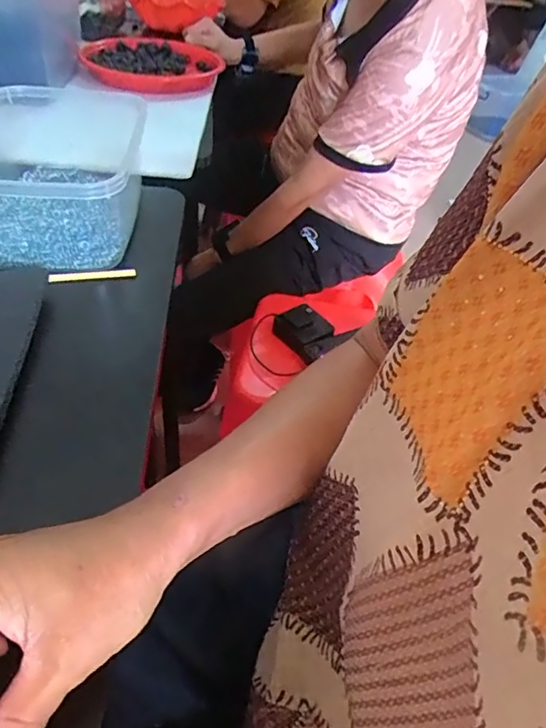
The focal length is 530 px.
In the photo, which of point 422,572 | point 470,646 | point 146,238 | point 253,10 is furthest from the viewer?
point 253,10

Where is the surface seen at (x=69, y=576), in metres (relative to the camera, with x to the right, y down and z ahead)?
(-0.083, 0.087, 0.215)

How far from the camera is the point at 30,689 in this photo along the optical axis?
0.208 m

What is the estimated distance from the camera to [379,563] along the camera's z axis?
23.7 centimetres

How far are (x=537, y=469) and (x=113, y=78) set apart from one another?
88.8 centimetres

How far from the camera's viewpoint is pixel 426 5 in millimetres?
712

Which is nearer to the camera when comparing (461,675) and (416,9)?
(461,675)

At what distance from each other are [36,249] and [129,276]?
86 millimetres

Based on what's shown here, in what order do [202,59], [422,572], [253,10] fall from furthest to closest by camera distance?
[253,10]
[202,59]
[422,572]

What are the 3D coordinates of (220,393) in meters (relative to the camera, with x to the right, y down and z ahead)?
(-0.142, 0.080, 1.435)

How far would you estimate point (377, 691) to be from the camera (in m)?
0.230

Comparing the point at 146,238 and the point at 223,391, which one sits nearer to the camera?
the point at 146,238

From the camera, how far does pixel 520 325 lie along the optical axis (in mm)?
206

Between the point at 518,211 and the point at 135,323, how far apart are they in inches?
12.75

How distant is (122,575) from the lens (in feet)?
0.731

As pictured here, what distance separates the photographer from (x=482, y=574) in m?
0.193

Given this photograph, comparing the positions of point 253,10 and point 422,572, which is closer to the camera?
point 422,572

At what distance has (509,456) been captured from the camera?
0.631ft

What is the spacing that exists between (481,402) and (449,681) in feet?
0.347

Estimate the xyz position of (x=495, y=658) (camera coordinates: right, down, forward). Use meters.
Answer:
(0.073, 0.097, 0.173)

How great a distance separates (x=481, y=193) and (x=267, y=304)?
0.733 meters

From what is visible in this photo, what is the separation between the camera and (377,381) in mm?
280

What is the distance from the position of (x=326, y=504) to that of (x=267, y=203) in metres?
0.743
